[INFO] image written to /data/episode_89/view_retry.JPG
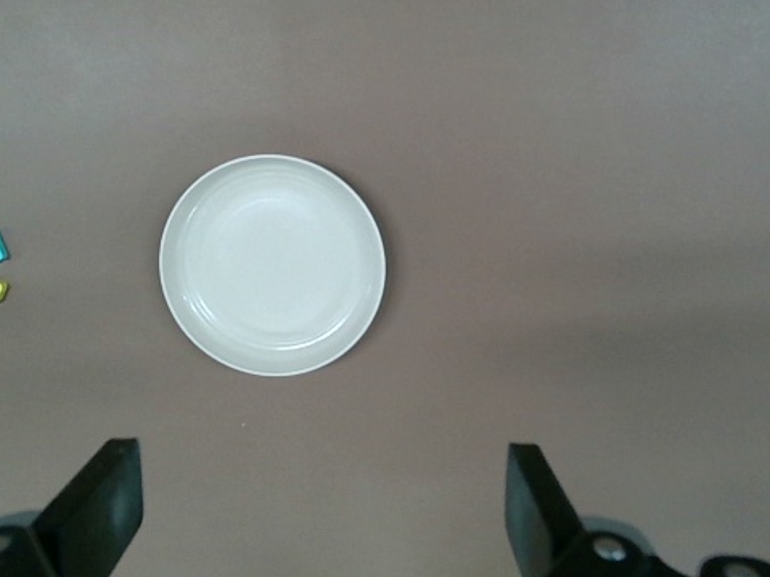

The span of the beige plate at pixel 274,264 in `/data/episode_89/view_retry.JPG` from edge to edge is 201 millimeters.
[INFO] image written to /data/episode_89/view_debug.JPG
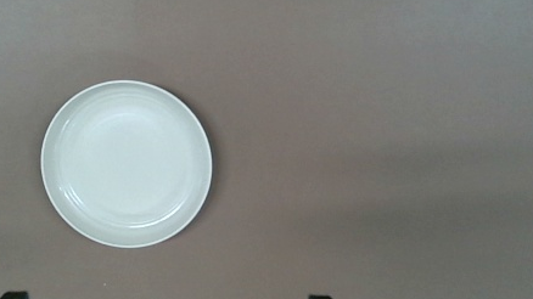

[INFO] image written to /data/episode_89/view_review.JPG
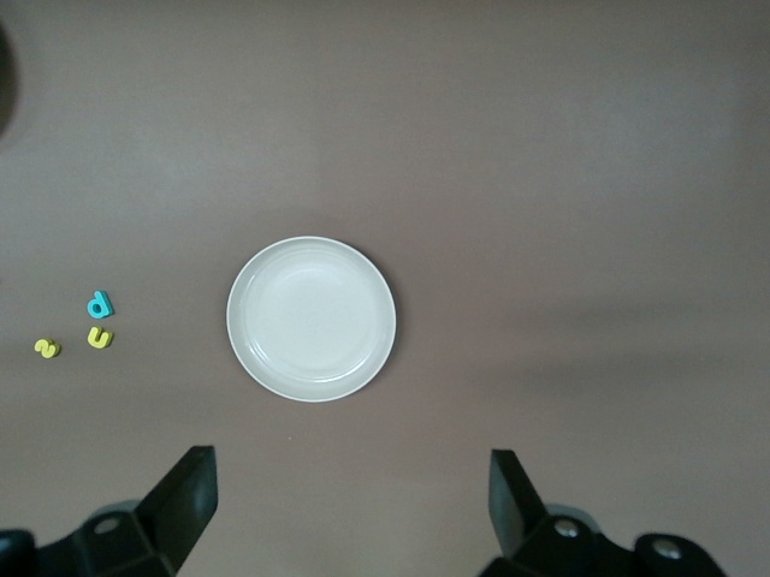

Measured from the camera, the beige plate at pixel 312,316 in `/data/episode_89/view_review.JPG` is 562 millimeters away.
